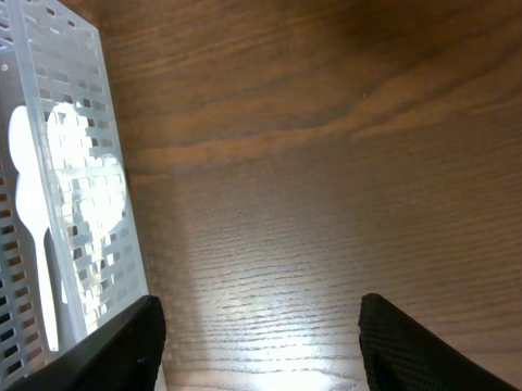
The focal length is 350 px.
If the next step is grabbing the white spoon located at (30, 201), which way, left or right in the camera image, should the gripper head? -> left
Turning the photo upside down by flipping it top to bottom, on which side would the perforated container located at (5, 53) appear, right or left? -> left
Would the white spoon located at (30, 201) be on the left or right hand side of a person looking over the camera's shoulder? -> left
